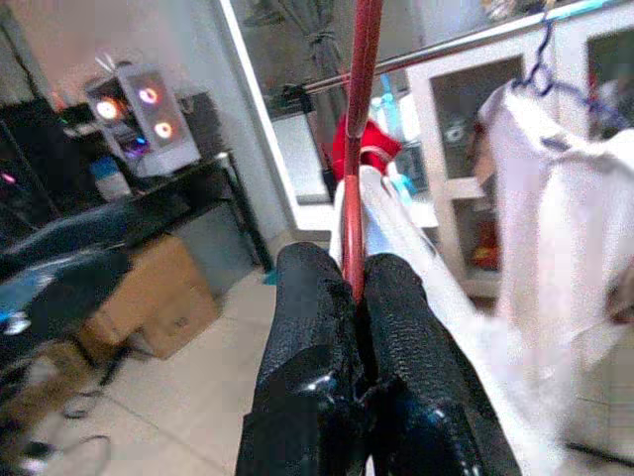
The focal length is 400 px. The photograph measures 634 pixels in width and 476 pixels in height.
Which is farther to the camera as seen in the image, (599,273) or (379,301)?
(599,273)

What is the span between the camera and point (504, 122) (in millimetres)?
608

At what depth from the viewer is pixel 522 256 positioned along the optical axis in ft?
2.17

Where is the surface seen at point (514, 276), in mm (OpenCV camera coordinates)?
(344, 76, 694)

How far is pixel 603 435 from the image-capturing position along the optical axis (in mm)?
873

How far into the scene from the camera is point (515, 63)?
3.132 ft

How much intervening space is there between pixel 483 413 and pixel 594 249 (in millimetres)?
557

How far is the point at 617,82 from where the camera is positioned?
2.956 ft

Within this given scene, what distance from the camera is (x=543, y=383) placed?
2.128 ft

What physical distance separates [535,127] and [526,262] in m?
0.22

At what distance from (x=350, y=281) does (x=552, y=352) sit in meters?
0.68

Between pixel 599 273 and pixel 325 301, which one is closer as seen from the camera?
pixel 325 301

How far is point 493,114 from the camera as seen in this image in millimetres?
634

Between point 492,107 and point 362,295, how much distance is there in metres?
0.65

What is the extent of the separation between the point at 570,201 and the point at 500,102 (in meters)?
0.18

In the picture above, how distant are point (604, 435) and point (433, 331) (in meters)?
1.10

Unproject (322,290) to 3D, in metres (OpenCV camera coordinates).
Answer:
(0.001, 0.011, 0.075)

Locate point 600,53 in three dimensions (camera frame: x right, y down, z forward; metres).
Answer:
(0.614, -0.389, 0.863)

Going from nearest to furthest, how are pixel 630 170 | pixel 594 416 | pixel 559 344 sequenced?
pixel 630 170 → pixel 559 344 → pixel 594 416

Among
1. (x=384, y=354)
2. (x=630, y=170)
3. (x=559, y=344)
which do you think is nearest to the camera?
(x=384, y=354)

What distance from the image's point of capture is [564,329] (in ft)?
1.96

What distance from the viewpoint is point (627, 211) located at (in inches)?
17.43

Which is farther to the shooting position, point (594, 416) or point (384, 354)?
point (594, 416)
